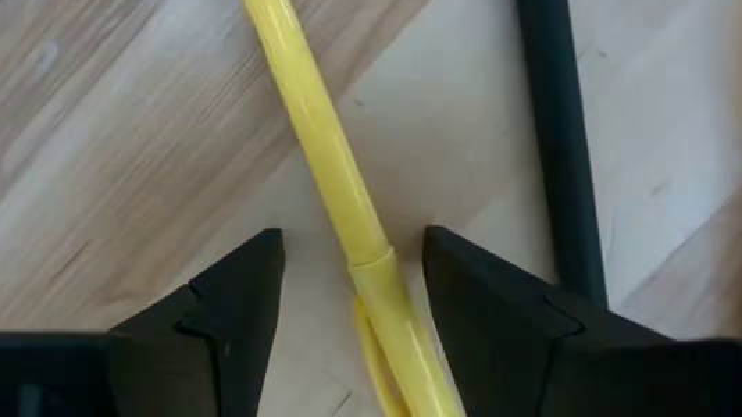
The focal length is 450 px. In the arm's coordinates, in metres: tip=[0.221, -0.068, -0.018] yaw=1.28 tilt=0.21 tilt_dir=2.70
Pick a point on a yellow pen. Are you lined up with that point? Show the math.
Yellow pen: pixel (324, 153)
Where the gripper would land: (354, 250)
Offset right in the picture: about -0.007 m
Offset up in the picture: about 0.025 m
Picture right, in the arm's axes = (cos(yaw), sin(yaw)) = (cos(1.28), sin(1.28)) = (0.287, 0.958)
Picture up, in the arm's axes = (-sin(yaw), cos(yaw)) = (-0.958, 0.287)
Move = offset right * picture right + offset up * picture up = -0.007 * (0.287, 0.958) + 0.025 * (-0.958, 0.287) = (-0.026, 0.000) m
New position = tip + move = (0.221, -0.068) + (-0.026, 0.000) = (0.195, -0.068) m
Distance to move = sqrt((-0.026)^2 + 0.000^2) = 0.026 m
Lined up (within 0.02 m)? 0.026 >= 0.02, so no
